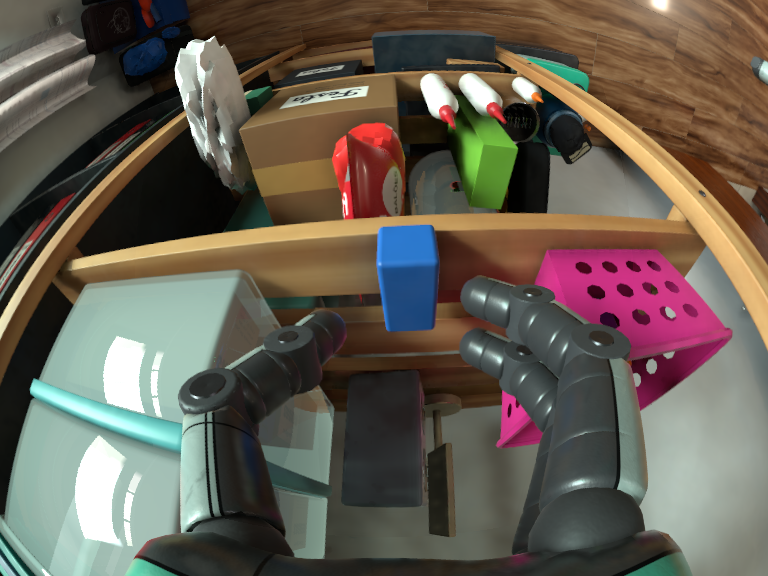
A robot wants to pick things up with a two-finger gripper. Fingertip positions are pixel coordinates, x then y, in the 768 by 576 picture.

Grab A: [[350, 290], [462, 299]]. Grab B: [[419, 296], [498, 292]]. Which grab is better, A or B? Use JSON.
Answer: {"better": "A", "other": "finger_hits_object"}

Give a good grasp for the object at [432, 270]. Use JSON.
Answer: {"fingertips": [[364, 272], [453, 268]]}

